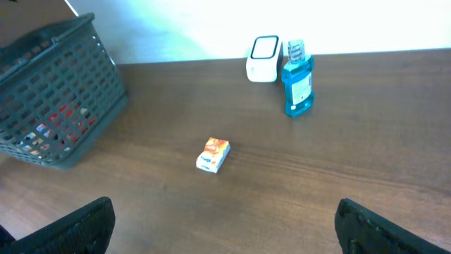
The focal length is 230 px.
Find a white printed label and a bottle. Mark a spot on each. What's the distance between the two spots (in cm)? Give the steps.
White printed label: at (301, 87), depth ~ 49.9 cm
Bottle: at (298, 68), depth ~ 46.0 cm
Difference across the image ~ 3.8 cm
Depth difference = 49.9 - 46.0 = 3.9 cm
Straight-line distance = sqrt(difference across the image**2 + depth difference**2) = sqrt(3.8**2 + 3.9**2) = 5.4 cm
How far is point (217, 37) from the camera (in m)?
0.80
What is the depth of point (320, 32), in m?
0.65
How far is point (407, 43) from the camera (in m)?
0.59
